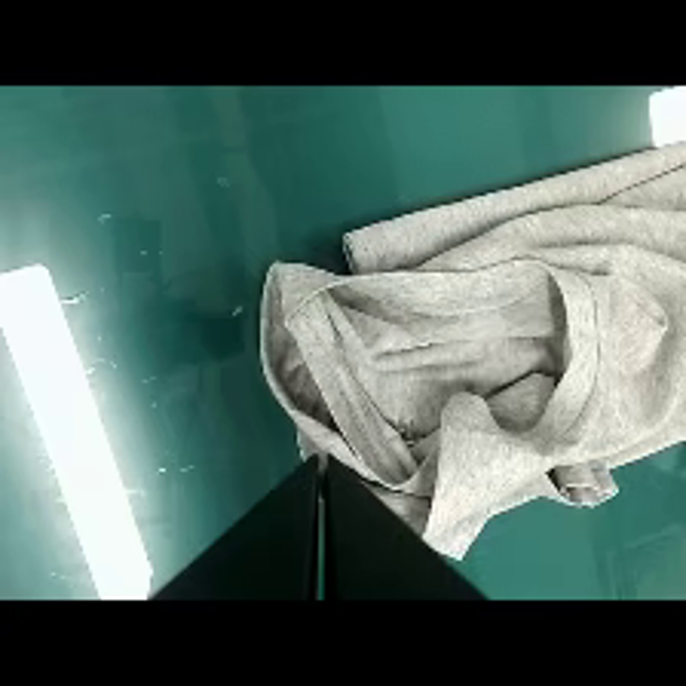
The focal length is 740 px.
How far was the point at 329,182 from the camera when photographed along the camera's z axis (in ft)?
1.183

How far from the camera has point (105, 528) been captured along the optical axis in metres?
0.362

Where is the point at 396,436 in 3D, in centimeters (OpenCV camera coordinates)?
(3.9, 4.1, 37.1)

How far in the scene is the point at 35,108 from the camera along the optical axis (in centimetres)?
32.9

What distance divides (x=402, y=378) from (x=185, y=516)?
13.0cm

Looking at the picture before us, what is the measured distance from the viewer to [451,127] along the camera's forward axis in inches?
14.58

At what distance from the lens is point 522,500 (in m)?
0.395

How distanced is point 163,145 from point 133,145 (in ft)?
0.046

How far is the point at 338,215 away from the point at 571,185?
0.125 meters

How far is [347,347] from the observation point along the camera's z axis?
35.7cm

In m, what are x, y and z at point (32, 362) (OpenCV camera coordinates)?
(-0.134, 0.004, 0.344)

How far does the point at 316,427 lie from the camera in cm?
35.4

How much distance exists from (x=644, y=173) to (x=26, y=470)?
0.349 m

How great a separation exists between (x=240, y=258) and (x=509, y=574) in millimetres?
230

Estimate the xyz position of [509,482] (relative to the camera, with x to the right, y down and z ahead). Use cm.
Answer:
(9.3, 6.2, 36.0)

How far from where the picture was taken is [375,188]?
366mm

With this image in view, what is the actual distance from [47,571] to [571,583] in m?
0.285

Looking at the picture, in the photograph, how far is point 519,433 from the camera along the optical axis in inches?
14.71
